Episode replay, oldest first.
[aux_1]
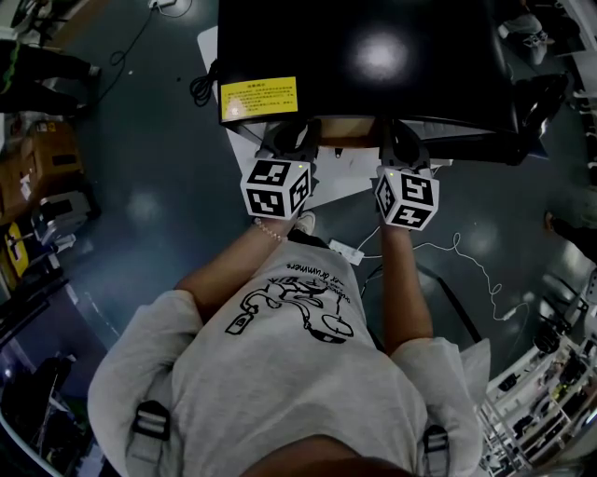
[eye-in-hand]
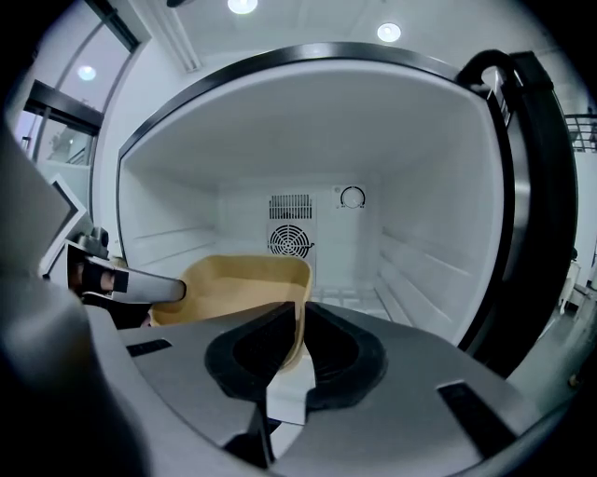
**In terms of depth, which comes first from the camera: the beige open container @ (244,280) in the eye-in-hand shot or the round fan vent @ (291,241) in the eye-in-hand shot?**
the beige open container

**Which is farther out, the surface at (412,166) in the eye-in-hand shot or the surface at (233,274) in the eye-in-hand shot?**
the surface at (233,274) in the eye-in-hand shot

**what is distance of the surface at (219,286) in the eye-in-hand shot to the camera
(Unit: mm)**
172 mm

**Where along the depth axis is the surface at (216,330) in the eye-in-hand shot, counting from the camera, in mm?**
56 mm

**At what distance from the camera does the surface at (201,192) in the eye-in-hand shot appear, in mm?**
249 mm

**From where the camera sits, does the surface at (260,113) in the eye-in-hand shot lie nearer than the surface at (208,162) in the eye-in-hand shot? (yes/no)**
yes

